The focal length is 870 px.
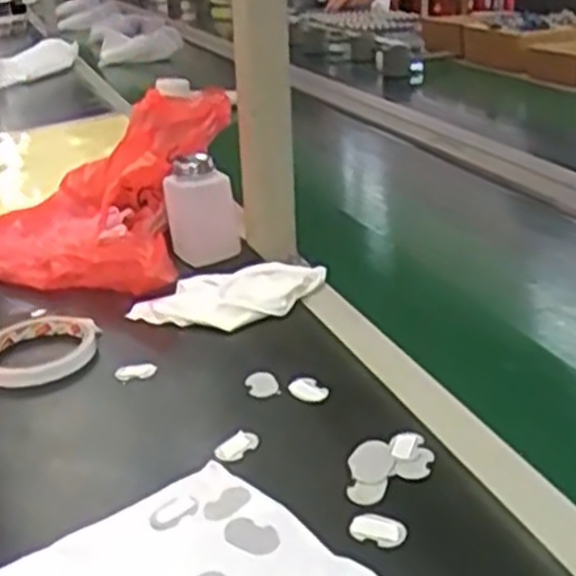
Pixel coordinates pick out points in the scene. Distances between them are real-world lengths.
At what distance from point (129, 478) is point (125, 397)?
0.284ft

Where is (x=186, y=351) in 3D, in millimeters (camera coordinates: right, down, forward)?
(-79, 49, 678)

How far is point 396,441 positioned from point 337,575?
4.58 inches

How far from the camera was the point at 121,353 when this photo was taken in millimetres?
684

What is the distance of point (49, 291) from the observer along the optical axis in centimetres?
80.4

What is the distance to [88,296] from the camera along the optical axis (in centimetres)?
79.0

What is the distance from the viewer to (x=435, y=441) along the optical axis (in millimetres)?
526

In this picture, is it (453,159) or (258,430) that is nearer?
(258,430)

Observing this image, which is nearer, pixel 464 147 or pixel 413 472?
pixel 413 472

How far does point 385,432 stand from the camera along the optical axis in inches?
21.33

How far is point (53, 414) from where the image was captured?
62.1 cm

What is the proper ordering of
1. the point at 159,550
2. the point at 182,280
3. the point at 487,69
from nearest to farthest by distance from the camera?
1. the point at 159,550
2. the point at 182,280
3. the point at 487,69

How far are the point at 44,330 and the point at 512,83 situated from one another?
119.0cm

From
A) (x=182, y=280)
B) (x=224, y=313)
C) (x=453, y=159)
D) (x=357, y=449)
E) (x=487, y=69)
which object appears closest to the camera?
(x=357, y=449)

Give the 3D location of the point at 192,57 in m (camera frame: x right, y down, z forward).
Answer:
(-0.239, -0.578, 2.148)

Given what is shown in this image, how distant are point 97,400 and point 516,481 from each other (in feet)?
0.986

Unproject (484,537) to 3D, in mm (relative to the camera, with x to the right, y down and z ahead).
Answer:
(100, 127, 453)

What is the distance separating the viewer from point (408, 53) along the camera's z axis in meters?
1.830

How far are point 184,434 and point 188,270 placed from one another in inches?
9.97

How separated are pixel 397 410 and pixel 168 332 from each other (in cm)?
22.2

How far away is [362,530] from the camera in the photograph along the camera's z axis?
18.53 inches

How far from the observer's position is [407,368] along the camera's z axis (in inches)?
23.92

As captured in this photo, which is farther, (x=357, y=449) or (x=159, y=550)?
(x=357, y=449)
